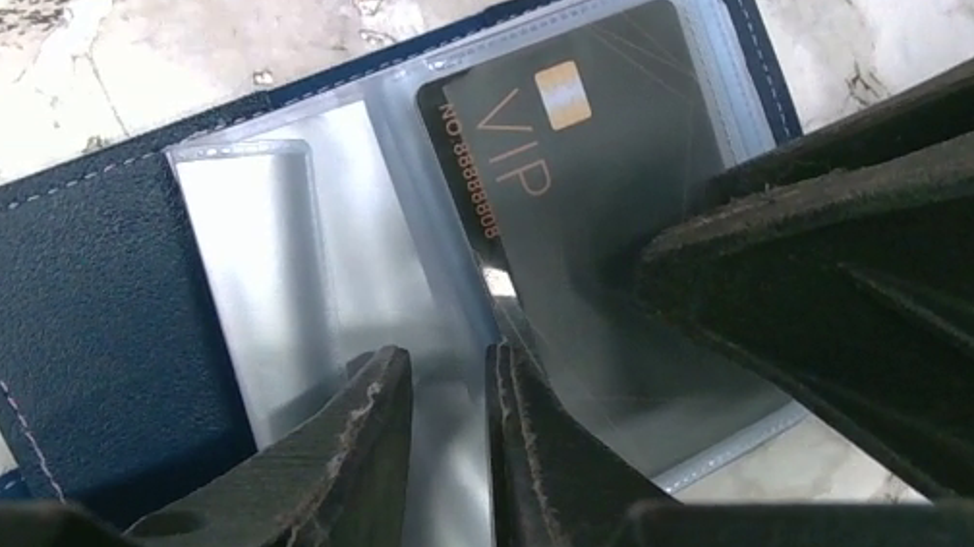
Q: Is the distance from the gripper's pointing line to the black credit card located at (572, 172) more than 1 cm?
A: Yes
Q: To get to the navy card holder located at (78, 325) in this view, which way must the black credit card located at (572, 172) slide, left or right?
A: Left
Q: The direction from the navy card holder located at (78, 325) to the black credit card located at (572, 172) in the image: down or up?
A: Up
